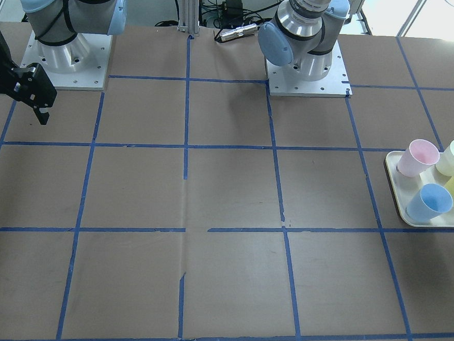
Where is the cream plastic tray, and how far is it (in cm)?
(405, 188), 93.6 cm
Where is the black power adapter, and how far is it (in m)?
(233, 5), 2.284 m
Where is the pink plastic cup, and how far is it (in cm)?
(421, 154), 93.7 cm
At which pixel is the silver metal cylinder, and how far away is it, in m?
(245, 30), 1.183 m
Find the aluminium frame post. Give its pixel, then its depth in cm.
(189, 22), 116.0 cm
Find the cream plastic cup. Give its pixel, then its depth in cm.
(451, 160), 90.8 cm
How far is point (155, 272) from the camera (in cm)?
80.0
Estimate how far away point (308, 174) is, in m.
0.946
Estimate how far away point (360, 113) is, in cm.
105.1
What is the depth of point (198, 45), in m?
1.164
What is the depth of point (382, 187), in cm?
94.0
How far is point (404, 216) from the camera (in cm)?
89.0
